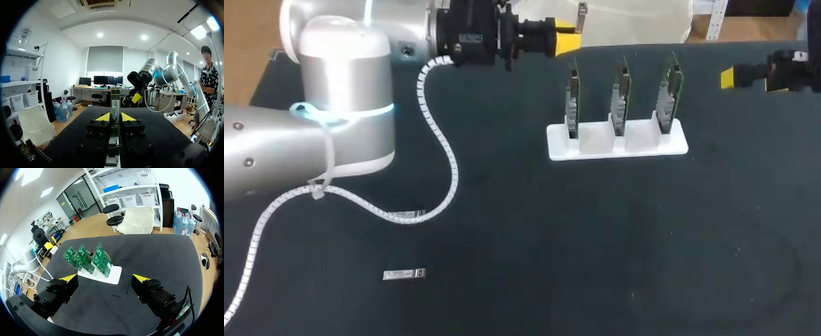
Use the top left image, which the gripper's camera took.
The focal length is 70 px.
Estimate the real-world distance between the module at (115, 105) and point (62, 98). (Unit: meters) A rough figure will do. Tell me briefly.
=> Measured in 3D, the distance from the module at (115, 105) to point (62, 98) is 2.63 m.
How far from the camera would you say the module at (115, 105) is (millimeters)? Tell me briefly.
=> The distance between the lens and the module at (115, 105) is 107 mm.
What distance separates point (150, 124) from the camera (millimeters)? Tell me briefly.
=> Point (150, 124) sits 395 mm from the camera.
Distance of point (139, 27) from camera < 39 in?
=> Nope
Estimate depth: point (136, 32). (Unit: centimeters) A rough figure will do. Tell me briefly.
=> From the viewpoint of this photo, point (136, 32) is 179 cm away.
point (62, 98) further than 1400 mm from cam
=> Yep
